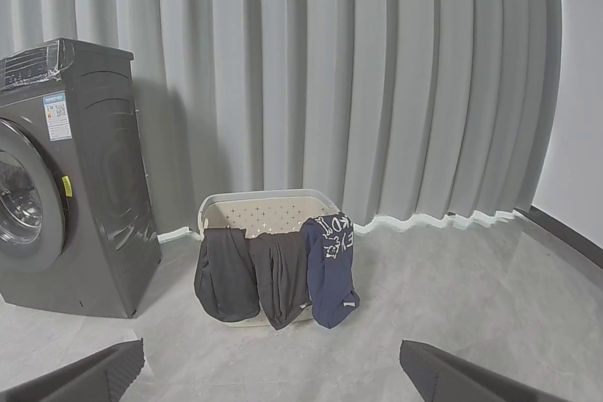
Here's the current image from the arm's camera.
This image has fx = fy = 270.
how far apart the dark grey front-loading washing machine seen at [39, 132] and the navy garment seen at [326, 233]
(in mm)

Around 751 millimetres

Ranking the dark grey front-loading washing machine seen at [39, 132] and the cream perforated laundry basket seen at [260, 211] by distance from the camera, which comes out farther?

The cream perforated laundry basket

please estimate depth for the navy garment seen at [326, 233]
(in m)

Around 0.638 metres

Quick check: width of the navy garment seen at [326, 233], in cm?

Around 11.2 centimetres

